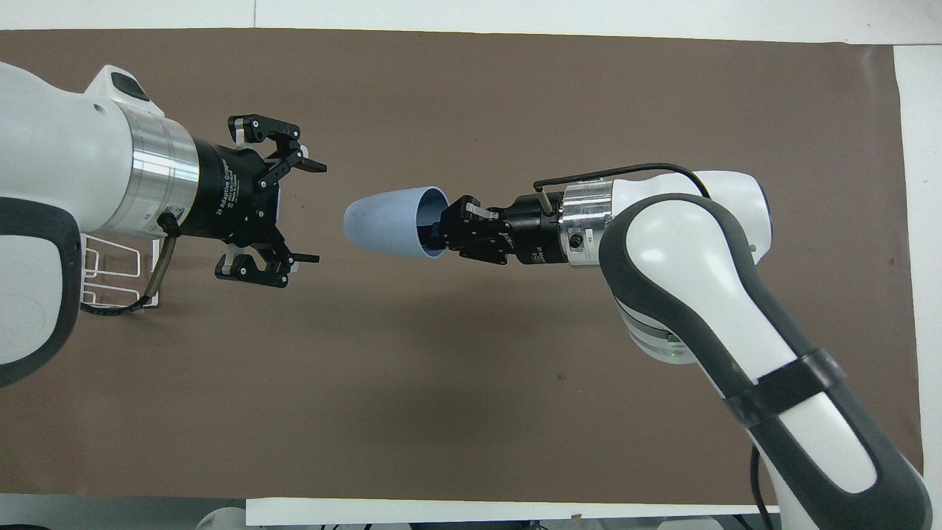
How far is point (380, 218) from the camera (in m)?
0.537
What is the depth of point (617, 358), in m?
0.842
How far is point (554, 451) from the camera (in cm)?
82.4
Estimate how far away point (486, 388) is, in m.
0.837
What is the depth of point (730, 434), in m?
0.829
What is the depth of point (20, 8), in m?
0.887
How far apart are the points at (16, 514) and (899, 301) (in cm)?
237.4
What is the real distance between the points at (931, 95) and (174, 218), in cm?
117.8
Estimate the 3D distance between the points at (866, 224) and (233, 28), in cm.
114.9
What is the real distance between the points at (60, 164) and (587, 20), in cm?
84.4
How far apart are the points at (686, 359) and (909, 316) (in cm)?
67.7
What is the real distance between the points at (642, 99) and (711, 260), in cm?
63.4
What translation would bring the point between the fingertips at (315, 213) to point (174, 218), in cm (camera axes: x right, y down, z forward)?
-3.9, 2.1, -17.9
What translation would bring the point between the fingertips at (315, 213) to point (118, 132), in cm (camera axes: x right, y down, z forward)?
-4.8, -2.5, -22.0
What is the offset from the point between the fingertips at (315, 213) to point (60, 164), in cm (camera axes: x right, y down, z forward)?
-6.0, -0.1, -24.6
